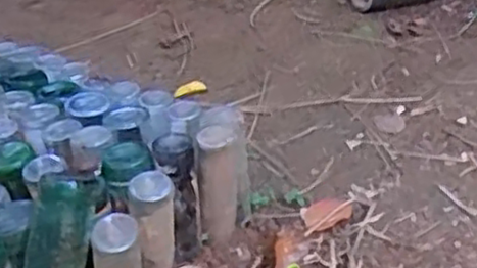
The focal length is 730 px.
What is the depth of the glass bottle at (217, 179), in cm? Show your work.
Edges: (217, 125), (217, 247)
Physical size ≈ 18.2 cm
Size in the image = 247 − 125 = 122 px
Depth = focal length × physical size ÷ size in the image = 730 × 18.2 ÷ 122 = 108.9 cm
